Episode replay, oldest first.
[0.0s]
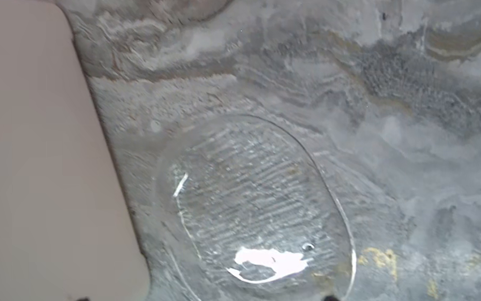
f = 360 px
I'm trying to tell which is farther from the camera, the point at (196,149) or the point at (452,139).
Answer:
point at (196,149)
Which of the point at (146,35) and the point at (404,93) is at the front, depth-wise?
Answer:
point at (404,93)
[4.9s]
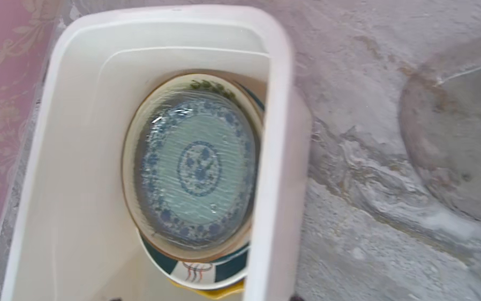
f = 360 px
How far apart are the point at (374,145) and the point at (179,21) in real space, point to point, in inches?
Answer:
8.9
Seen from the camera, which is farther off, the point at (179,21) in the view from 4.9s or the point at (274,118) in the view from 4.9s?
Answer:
point at (179,21) in the view from 4.9s
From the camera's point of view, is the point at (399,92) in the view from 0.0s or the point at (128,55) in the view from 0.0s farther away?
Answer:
point at (128,55) in the view from 0.0s
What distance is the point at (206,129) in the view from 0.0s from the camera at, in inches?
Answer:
10.9
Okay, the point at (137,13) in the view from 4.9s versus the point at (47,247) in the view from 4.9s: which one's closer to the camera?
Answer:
point at (137,13) in the view from 4.9s
